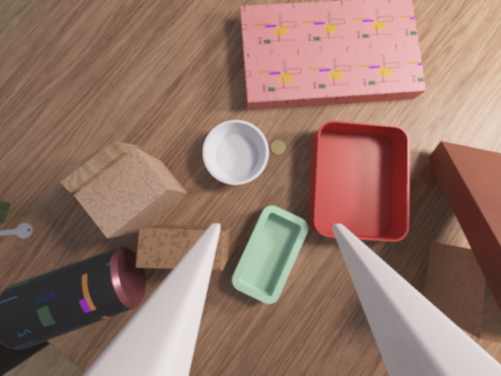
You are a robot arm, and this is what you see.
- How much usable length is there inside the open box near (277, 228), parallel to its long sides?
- 87 millimeters.
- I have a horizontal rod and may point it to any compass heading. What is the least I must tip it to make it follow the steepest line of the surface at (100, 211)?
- 0°.
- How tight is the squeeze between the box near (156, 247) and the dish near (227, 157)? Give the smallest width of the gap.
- 50 millimeters.
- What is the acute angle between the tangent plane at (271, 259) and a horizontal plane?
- 0°.
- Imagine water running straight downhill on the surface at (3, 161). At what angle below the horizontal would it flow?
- 0°.
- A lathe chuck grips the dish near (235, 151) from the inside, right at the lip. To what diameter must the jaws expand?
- 71 millimeters.
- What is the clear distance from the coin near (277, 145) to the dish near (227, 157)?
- 15 millimeters.
